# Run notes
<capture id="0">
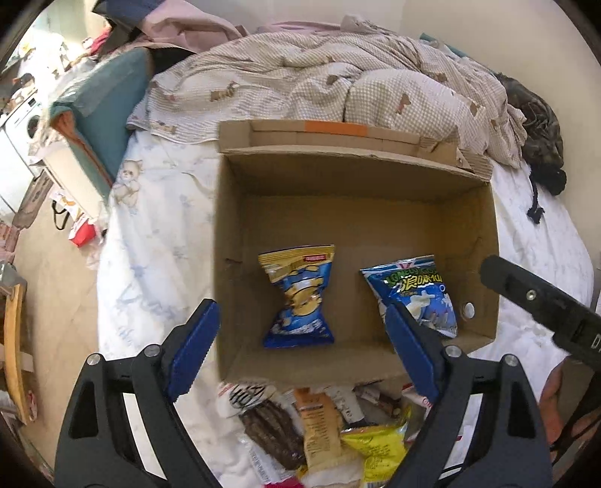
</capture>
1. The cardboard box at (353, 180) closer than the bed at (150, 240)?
yes
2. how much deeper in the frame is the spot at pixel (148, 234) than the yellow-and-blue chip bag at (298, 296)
78 millimeters
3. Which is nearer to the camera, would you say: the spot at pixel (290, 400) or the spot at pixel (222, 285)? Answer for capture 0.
the spot at pixel (222, 285)
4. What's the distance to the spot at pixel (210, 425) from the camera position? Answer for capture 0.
179 millimeters
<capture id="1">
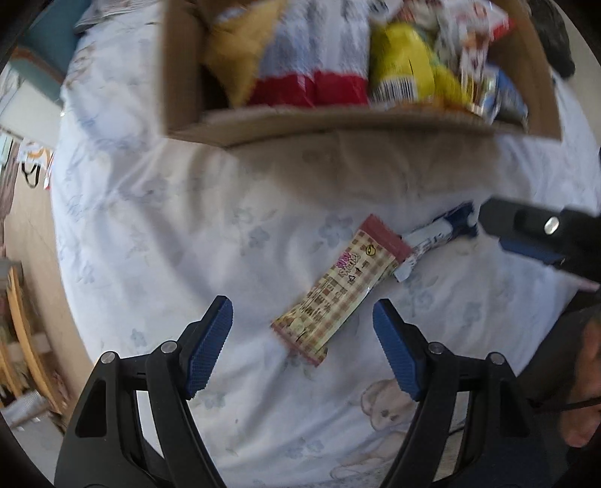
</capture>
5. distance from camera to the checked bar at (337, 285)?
138 millimeters
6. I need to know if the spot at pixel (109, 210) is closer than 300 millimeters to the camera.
yes
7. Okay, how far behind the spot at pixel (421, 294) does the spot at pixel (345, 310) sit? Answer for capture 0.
38 millimeters
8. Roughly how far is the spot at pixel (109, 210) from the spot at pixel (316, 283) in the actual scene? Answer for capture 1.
169 millimeters
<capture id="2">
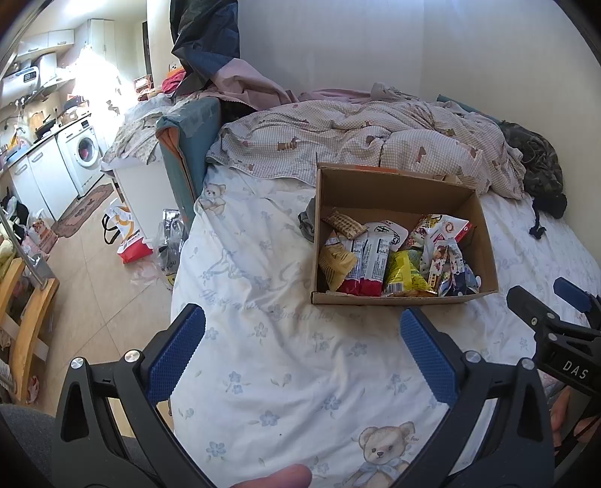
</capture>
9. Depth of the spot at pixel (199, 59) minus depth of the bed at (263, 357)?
363 millimeters
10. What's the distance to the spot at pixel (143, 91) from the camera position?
2309 millimeters
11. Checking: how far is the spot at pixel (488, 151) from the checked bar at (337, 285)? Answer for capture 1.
200 millimeters
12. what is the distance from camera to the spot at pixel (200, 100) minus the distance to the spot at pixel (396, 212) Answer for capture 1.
-67 millimeters
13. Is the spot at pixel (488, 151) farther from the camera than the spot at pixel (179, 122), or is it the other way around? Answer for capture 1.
the spot at pixel (488, 151)
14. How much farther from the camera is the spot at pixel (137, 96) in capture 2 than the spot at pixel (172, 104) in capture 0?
1876 millimeters
